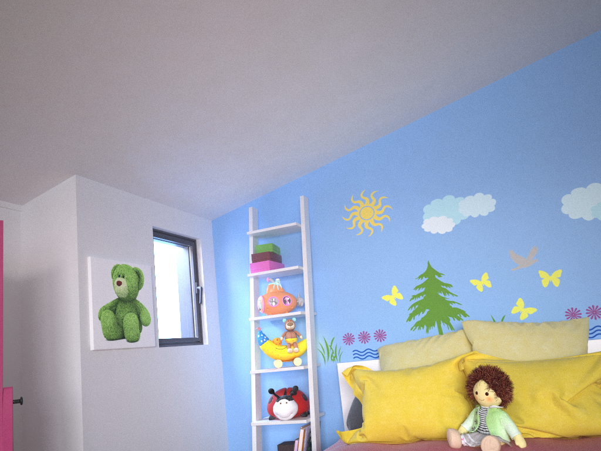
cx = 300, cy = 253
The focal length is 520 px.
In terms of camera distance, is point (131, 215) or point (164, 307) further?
point (164, 307)

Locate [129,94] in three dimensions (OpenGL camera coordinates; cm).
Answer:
(-68, 63, -207)

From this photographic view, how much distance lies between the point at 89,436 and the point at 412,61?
229cm

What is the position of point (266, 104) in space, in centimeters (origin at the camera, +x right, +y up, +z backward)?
(-16, 71, -245)

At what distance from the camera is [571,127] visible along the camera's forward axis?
2.79 meters

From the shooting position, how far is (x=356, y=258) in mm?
3164

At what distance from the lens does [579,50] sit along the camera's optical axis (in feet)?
9.28

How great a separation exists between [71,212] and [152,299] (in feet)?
2.17

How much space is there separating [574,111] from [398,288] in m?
1.34

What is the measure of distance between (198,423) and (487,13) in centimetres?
264

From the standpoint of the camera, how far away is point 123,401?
2.54 metres

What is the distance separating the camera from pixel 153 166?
2655 mm

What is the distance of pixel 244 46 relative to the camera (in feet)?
6.62

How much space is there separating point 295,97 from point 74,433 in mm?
1827

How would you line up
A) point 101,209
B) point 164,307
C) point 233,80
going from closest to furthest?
point 233,80
point 101,209
point 164,307

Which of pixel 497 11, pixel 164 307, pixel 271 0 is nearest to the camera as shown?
pixel 271 0

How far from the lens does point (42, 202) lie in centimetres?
255

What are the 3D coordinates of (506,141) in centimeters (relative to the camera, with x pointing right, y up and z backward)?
(116, 63, -291)

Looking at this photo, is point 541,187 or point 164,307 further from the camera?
point 164,307

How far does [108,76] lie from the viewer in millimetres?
1934

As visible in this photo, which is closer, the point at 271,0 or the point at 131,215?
the point at 271,0

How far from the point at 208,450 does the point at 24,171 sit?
188cm

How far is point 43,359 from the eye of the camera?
2425 millimetres
